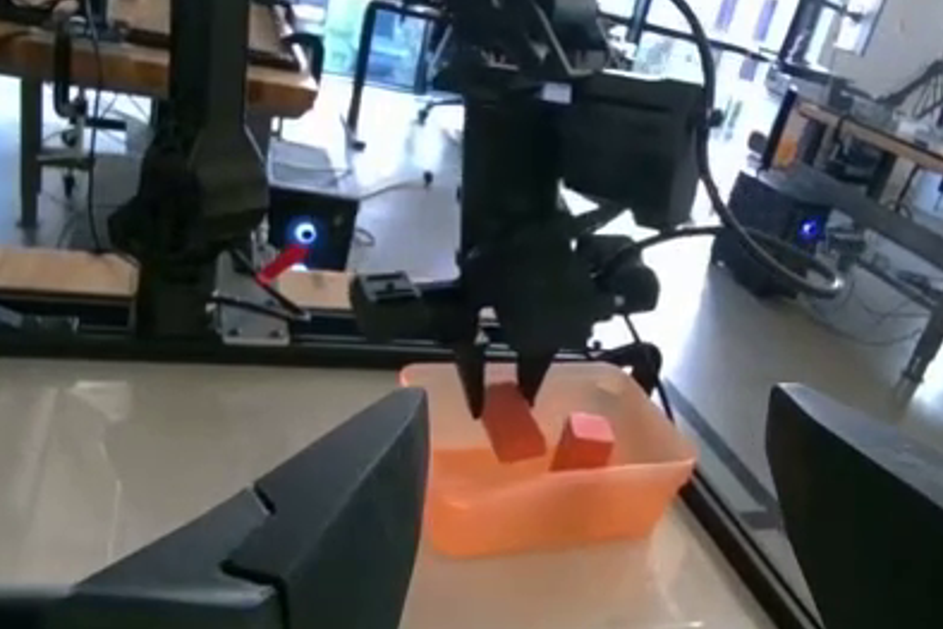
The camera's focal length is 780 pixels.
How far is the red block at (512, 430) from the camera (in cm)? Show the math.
Physical span ≈ 5.3 cm
Edge pixels: (491, 385), (525, 459)
Span in the image = √((525 - 491)² + (459 - 385)²) = 81 px
Depth = focal length · physical span / span in the image = 780 · 5.3 / 81 = 51.0 cm
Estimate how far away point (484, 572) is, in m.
0.47
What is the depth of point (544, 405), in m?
0.58
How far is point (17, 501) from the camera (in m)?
0.43
